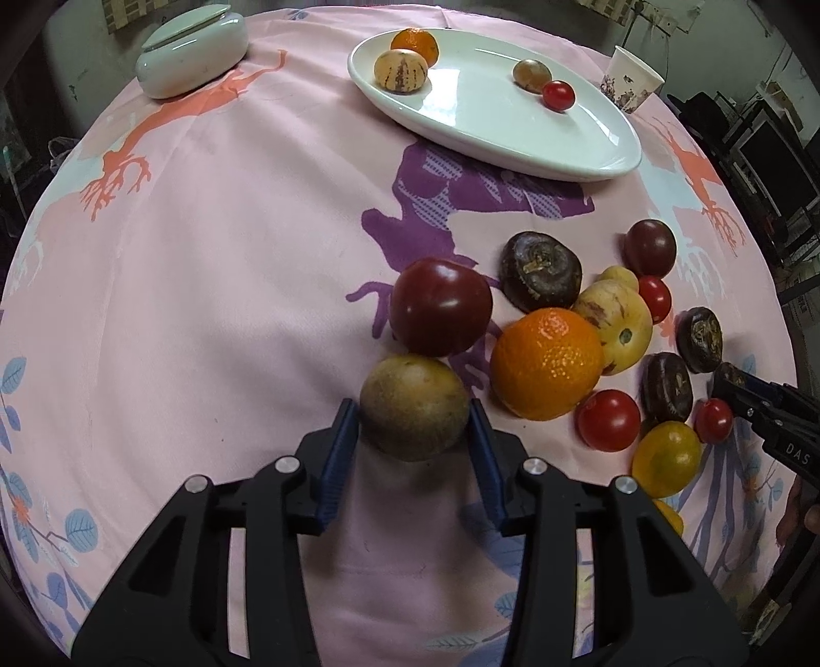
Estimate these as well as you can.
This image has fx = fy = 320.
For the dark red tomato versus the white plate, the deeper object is the white plate.
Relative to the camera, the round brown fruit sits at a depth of 10.2 cm.
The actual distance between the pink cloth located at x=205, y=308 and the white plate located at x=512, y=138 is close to 22.7 cm.
